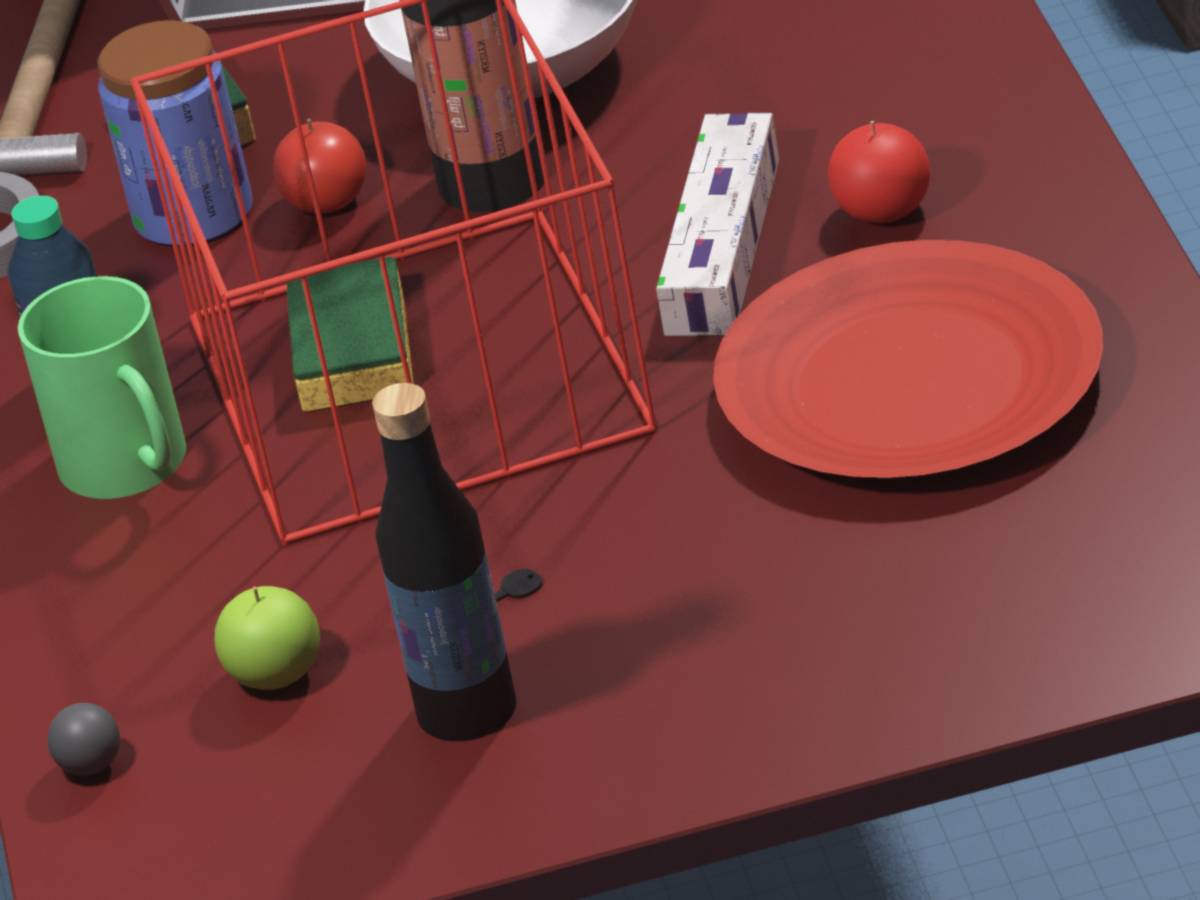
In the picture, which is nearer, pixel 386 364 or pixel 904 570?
pixel 904 570

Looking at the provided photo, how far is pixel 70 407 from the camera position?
293.2 centimetres

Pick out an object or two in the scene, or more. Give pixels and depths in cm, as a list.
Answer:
- plate (908, 358): 295.9 cm
- jar (178, 126): 312.2 cm

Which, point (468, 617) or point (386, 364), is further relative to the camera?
point (386, 364)

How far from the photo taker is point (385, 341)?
3008 mm

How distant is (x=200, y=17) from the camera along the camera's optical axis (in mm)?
3396

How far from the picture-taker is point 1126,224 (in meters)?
3.04

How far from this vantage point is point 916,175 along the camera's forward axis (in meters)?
3.05

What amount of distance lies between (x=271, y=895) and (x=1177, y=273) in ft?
2.45

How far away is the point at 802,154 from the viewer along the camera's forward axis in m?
3.16

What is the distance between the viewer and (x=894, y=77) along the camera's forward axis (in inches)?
126.80

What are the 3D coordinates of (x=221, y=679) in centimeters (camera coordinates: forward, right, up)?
(281.4, -22.8, -13.8)

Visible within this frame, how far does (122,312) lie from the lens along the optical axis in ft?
9.78

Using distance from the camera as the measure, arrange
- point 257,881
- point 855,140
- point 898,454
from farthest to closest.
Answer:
point 855,140, point 898,454, point 257,881

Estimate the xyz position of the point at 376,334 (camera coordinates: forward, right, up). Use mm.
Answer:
(3016, -144, 75)

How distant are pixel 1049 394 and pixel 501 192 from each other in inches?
17.96

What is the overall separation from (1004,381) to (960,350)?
0.04 m

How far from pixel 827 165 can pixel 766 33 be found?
17.7 cm
